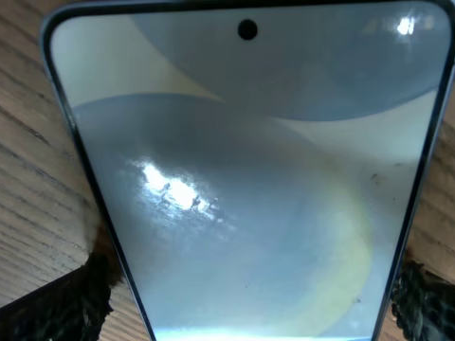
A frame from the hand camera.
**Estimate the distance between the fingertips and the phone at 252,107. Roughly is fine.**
2 in

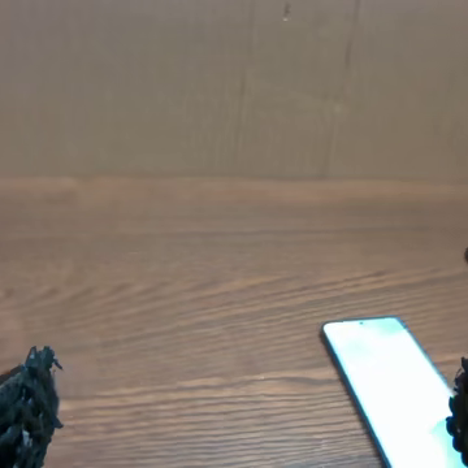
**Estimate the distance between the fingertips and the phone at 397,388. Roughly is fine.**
10 in

